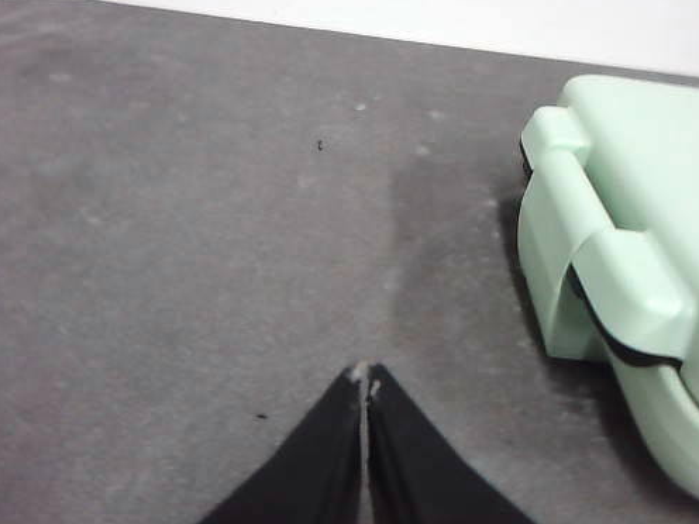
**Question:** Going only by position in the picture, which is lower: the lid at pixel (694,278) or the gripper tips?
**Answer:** the gripper tips

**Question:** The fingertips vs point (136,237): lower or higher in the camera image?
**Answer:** lower

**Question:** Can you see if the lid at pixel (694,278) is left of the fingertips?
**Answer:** nope

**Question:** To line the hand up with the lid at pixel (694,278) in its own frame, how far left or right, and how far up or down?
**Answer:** right 114 millimeters, then down 22 millimeters

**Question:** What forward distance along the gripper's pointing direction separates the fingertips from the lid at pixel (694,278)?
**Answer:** approx. 99 millimeters

